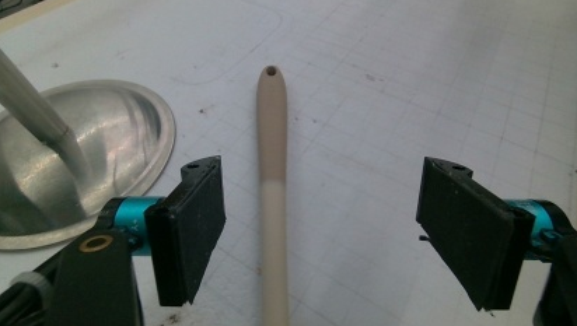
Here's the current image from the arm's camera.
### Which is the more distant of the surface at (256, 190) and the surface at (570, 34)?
the surface at (570, 34)

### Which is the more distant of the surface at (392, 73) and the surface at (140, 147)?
the surface at (392, 73)

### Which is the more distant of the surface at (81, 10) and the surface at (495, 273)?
the surface at (81, 10)

